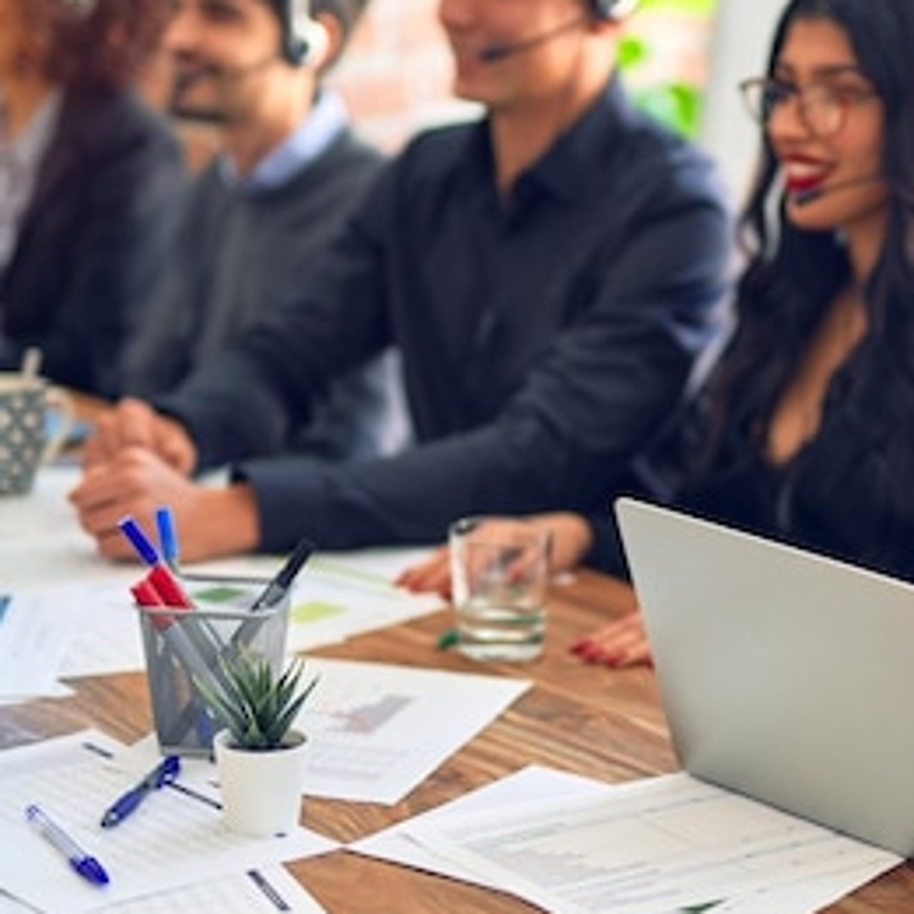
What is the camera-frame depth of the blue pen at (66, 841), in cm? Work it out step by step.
Edge pixels: (26, 805), (106, 886)
Physical span parallel to the image plane: about 7.1 cm
Span in the image = sqrt((106 - 26)^2 + (886 - 805)^2) = 114 px
Focal length: about 2790 px
Depth = focal length * physical span / span in the image = 2790 * 7.1 / 114 = 173.8 cm
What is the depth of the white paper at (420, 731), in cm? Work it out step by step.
Edge pixels: (305, 665), (529, 688)
Physical span parallel to the image plane: about 16.6 cm
Span in the image = sqrt((529 - 305)^2 + (688 - 665)^2) = 225 px
Depth = focal length * physical span / span in the image = 2790 * 16.6 / 225 = 205.8 cm
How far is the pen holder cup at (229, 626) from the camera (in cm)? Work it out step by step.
Edge pixels: (204, 574), (204, 761)
Physical span parallel to the image plane: about 13.0 cm
Span in the image = 761 - 574 = 187 px
Depth = focal length * physical span / span in the image = 2790 * 13.0 / 187 = 194.0 cm
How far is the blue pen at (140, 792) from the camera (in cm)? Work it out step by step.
Edge pixels: (101, 828), (181, 757)
Physical span parallel to the image plane: about 7.1 cm
Span in the image = sqrt((181 - 101)^2 + (828 - 757)^2) = 107 px
Depth = focal length * physical span / span in the image = 2790 * 7.1 / 107 = 185.1 cm
